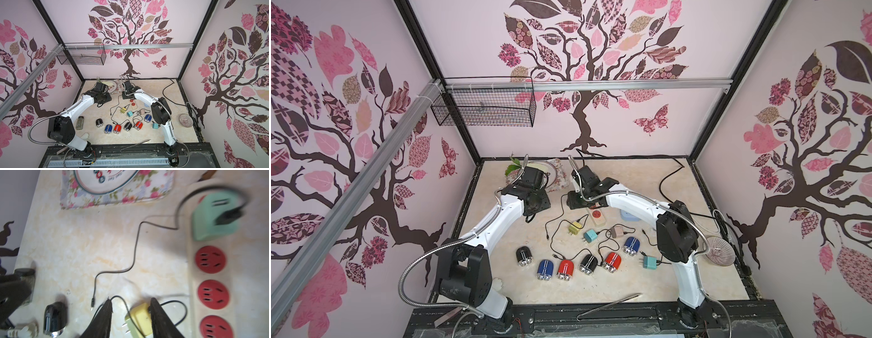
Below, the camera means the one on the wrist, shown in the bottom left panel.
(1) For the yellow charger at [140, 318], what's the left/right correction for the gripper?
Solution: right 0.015 metres
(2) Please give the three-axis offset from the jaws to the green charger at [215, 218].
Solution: right 0.082 metres, up 0.073 metres, forward 0.034 metres
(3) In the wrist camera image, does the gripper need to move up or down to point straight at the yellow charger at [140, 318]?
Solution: down
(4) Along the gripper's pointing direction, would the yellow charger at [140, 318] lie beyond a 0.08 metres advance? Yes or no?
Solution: no
